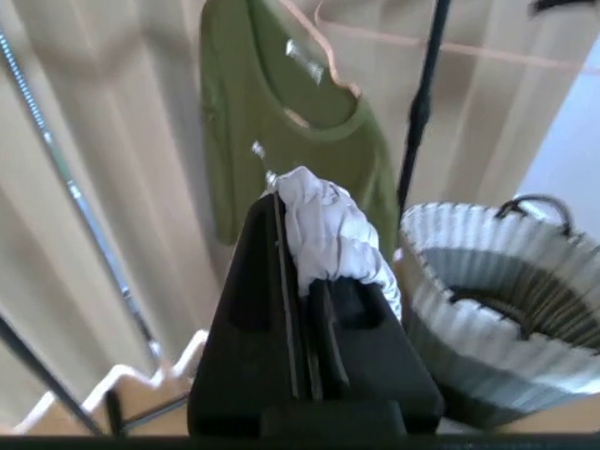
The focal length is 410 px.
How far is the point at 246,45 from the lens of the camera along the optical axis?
527mm

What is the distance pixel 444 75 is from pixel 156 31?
0.68 meters

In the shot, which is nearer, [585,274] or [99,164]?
[99,164]

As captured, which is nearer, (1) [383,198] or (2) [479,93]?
(1) [383,198]

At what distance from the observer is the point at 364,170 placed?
430mm

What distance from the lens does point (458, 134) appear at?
115.9 cm

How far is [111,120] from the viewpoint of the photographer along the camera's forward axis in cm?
69.9

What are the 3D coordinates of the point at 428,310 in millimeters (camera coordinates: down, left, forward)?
(190, -281, 939)

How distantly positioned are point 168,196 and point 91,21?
359mm

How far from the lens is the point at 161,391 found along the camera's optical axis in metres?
1.17

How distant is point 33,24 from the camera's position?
0.52 m

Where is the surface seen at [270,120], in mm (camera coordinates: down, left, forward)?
(-143, 42, 554)

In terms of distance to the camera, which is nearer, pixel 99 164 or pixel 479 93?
pixel 99 164

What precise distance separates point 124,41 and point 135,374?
0.96 m

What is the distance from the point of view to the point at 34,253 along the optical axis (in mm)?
797

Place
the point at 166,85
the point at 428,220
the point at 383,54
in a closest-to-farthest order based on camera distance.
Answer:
the point at 166,85, the point at 383,54, the point at 428,220

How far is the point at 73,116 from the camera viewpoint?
2.013 feet

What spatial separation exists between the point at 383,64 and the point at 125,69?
1.719ft

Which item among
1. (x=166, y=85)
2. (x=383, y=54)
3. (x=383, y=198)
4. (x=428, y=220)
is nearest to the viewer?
(x=383, y=198)

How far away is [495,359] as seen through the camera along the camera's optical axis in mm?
880

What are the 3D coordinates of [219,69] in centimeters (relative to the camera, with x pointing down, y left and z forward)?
(-24.4, 12.7, 62.5)

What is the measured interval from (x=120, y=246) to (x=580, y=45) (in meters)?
1.26

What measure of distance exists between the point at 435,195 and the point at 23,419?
137.6 cm
